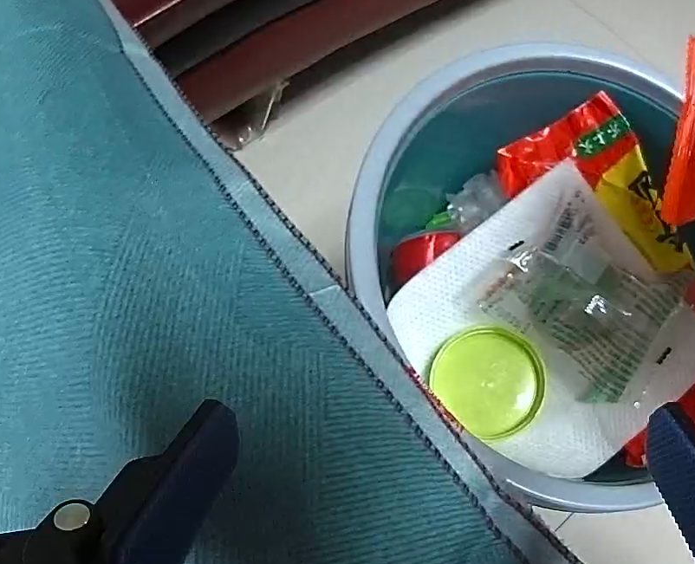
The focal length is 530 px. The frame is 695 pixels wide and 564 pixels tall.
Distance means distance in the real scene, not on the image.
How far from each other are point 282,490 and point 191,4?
1.397ft

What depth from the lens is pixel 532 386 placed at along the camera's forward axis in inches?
9.01

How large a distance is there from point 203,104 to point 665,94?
0.474 m

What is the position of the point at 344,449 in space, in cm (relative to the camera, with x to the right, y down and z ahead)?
(-0.2, 4.2, 12.9)

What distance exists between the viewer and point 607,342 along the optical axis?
221 millimetres

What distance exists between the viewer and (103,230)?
138mm

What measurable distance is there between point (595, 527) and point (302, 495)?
23.26 inches

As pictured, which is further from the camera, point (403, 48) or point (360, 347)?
point (403, 48)

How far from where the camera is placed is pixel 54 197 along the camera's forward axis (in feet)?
0.455

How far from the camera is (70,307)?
0.128m

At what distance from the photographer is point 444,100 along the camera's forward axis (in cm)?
24.4

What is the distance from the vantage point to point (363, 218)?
21.5cm

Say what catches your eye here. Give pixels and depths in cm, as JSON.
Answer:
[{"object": "teal cloth", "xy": [20, 222], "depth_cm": 13.8}, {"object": "round blue trash bin", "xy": [366, 187], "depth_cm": 21.9}, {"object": "white tissue", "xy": [453, 300], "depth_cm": 24.3}, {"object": "green lid", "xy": [486, 383], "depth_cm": 23.0}]

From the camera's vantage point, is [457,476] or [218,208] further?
[218,208]

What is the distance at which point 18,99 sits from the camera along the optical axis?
15.2 cm

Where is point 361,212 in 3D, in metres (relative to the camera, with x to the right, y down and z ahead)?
(0.006, -0.028, 0.215)

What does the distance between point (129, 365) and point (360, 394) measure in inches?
2.39

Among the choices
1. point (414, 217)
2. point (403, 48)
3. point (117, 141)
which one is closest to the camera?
point (117, 141)
